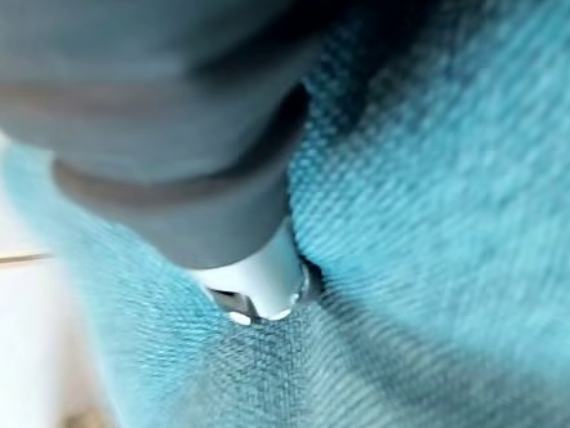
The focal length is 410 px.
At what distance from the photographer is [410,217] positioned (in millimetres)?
85

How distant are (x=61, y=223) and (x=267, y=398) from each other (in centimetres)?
10.6

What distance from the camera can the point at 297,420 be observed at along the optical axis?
111 mm

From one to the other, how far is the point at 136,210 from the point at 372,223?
0.05 m

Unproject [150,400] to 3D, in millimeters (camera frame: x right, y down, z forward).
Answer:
(-47, 65, 142)

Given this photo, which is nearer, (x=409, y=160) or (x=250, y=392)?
(x=409, y=160)

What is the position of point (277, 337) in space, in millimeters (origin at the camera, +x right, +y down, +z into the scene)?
(-2, 36, 118)

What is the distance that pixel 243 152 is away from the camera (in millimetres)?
72

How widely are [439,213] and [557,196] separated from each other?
20 millimetres

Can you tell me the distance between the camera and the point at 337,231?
0.321ft

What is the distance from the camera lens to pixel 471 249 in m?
0.08

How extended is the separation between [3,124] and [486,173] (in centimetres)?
8.6

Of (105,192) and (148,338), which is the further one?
(148,338)

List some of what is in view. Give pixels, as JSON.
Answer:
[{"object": "cushion", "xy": [515, 264]}]

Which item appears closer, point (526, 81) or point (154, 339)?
point (526, 81)

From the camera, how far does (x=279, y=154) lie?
0.08 metres

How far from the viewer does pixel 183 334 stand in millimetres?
131

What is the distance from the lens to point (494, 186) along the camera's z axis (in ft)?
0.23
